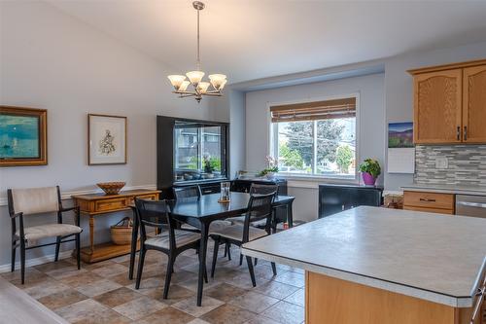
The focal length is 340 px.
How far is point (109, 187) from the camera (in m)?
4.262
